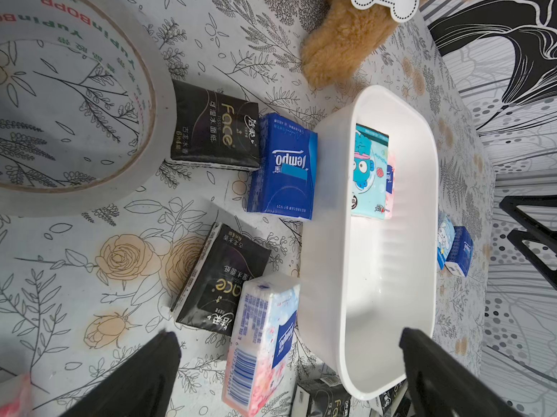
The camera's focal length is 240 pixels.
To put the white storage box seen at <370, 266> at the image centre by turning the camera, should the camera turn left or right?
a) left
b) right
Answer:
b)
Sweeping sideways from the photo's centre, which direction gets you to the white storage box seen at <370, 266> before you hit the edge, right or left?
a) right
b) left
Answer:
a)
If the hand sits mid-frame, which side of it, left or right, has more room to spare because of the pink-white packet seen at <3, 400>?
a) right
b) left
Answer:
a)
